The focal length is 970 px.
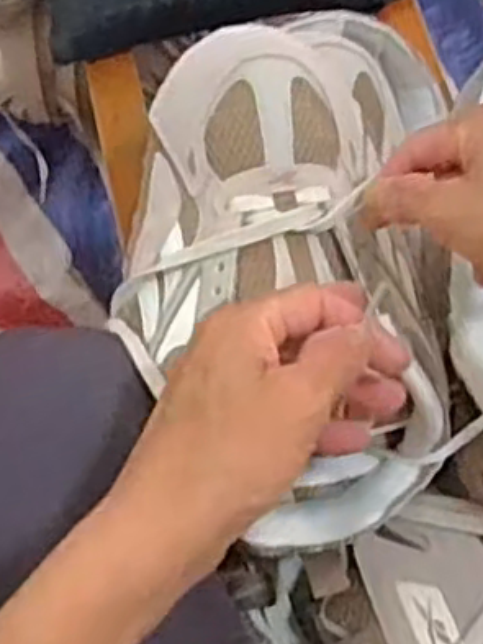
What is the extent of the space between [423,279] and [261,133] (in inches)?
4.55

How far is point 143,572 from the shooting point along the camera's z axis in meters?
0.30

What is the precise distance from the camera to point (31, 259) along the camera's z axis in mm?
858

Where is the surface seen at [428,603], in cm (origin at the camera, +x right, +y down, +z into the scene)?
(8.0, 11.9, 44.0)

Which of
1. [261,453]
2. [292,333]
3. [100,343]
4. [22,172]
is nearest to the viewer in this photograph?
[261,453]

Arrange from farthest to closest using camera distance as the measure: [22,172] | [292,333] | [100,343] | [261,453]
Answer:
1. [22,172]
2. [100,343]
3. [292,333]
4. [261,453]

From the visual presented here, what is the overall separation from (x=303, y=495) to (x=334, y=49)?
22.0cm

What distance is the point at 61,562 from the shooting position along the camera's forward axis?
0.30 metres

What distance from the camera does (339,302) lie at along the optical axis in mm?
376

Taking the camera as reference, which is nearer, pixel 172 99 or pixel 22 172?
pixel 172 99

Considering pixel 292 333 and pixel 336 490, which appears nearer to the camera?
pixel 292 333

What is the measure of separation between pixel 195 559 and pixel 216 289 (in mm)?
147

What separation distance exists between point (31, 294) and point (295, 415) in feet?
1.82

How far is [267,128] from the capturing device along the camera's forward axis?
44.2 centimetres

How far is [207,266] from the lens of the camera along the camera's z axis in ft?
1.44

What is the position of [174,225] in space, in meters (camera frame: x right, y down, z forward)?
(-0.032, -0.046, 0.457)

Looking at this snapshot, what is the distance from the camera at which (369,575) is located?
450mm

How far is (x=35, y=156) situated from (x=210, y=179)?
50.1 centimetres

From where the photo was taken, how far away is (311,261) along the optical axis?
1.423ft

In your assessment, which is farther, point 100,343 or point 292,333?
point 100,343

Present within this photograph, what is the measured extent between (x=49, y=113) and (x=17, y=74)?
0.05m

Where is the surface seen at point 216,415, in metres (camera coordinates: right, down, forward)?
(-0.008, 0.029, 0.319)

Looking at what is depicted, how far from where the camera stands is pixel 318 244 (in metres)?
0.44
